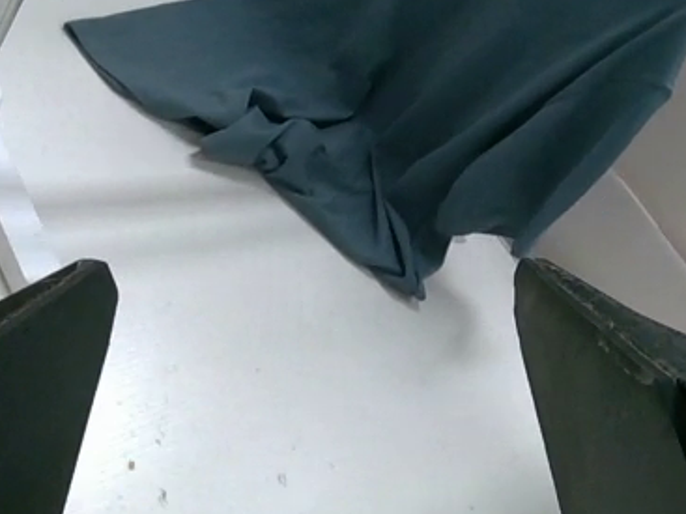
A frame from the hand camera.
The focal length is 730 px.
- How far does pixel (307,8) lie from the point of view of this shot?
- Approximately 81 cm
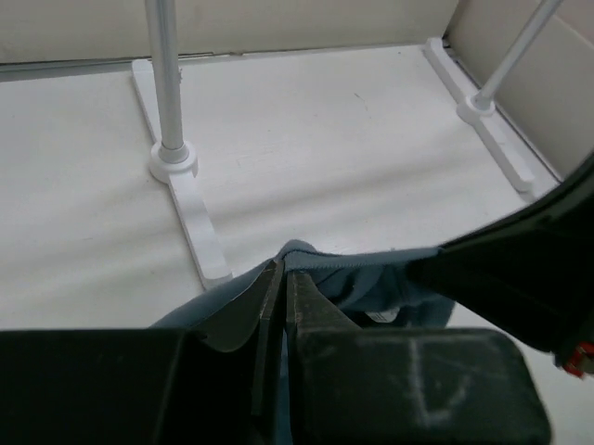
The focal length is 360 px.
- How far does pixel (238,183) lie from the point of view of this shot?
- Approximately 48 cm
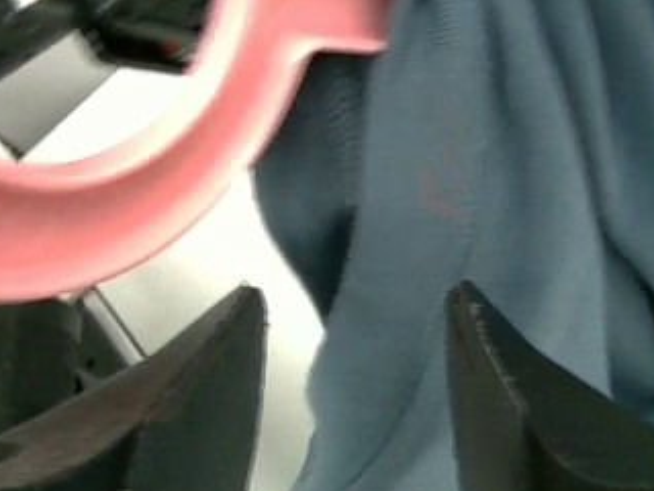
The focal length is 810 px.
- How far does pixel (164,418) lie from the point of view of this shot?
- Approximately 9 cm
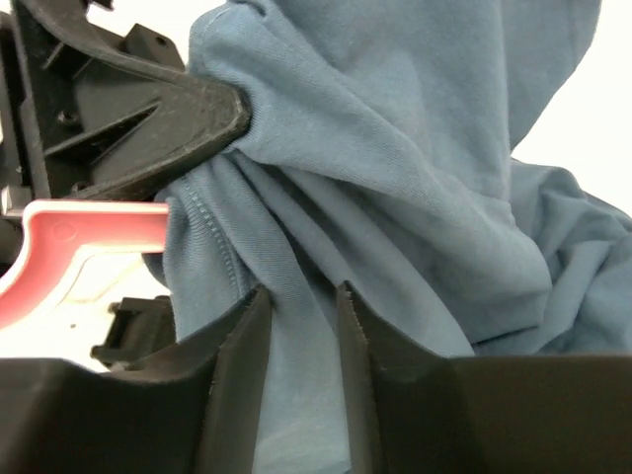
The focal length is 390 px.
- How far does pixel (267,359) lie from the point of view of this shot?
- Approximately 13 cm
